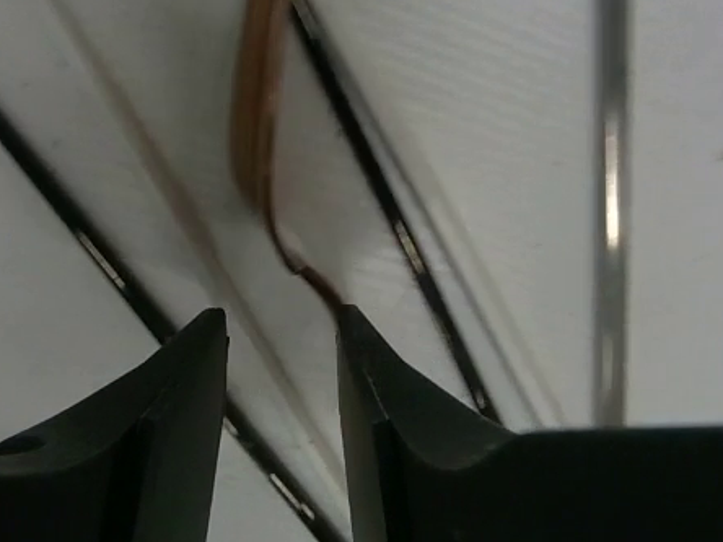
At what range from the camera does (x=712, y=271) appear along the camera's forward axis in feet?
0.564

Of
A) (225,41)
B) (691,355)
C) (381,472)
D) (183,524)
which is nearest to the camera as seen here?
(381,472)

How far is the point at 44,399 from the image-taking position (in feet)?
0.582

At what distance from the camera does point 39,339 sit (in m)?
0.164

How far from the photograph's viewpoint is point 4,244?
0.480 feet

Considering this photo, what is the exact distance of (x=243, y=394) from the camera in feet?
0.599

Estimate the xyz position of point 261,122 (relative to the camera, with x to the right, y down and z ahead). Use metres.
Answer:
(-0.021, -0.032, 0.135)

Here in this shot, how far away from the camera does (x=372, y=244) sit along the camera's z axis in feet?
0.514

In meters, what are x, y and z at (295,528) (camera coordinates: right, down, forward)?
(-0.023, 0.088, 0.222)

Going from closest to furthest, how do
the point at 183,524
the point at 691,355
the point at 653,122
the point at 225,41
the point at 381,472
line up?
the point at 381,472 < the point at 183,524 < the point at 225,41 < the point at 653,122 < the point at 691,355

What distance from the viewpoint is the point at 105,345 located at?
0.167 meters

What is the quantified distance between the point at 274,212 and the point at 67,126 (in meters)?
0.049

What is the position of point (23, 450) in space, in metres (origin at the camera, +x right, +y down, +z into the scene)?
(-0.037, 0.020, 0.068)

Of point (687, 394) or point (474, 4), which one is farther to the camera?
point (687, 394)

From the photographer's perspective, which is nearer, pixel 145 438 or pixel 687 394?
pixel 145 438

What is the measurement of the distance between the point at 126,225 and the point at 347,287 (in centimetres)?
5.6

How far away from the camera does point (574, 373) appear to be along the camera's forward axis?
189 millimetres

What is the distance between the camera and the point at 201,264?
15.5 cm

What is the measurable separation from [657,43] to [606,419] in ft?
0.372

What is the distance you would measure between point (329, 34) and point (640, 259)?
0.097 metres

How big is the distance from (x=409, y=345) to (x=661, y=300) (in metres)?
0.067

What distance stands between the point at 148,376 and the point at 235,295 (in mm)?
64
